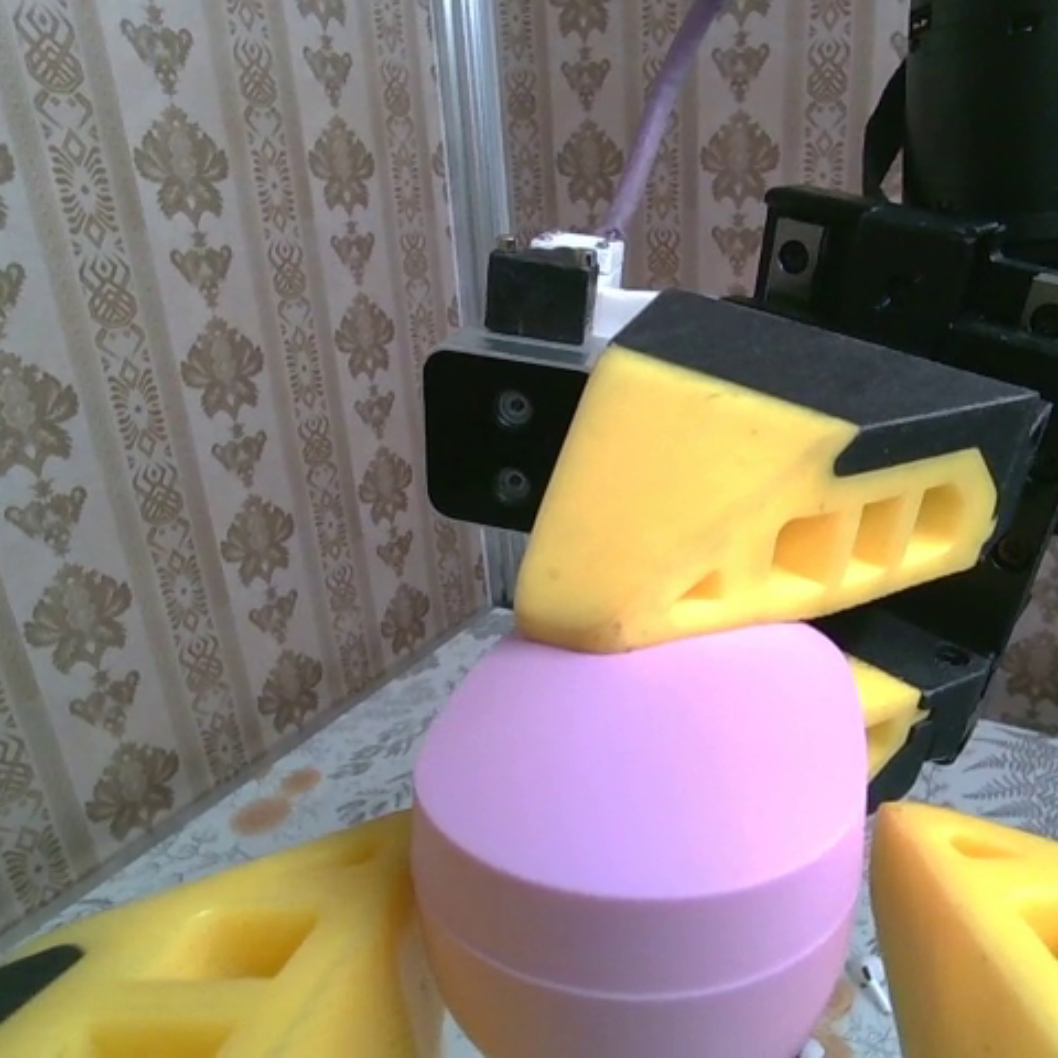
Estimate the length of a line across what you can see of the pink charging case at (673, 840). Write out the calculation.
Real size ≈ 3.7 cm
Edges: (413, 840), (862, 840)
Size in pixels = 862 - 413 = 449 px
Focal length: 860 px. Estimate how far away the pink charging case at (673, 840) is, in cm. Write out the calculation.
Depth = focal length × real size / size in pixels = 860 × 3.7 / 449 = 7.1 cm
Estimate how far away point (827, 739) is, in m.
0.08
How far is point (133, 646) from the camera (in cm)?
59.0
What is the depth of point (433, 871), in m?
0.07
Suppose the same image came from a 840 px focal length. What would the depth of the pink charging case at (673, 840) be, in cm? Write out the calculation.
Depth = focal length × real size / size in pixels = 840 × 3.7 / 449 = 6.9 cm
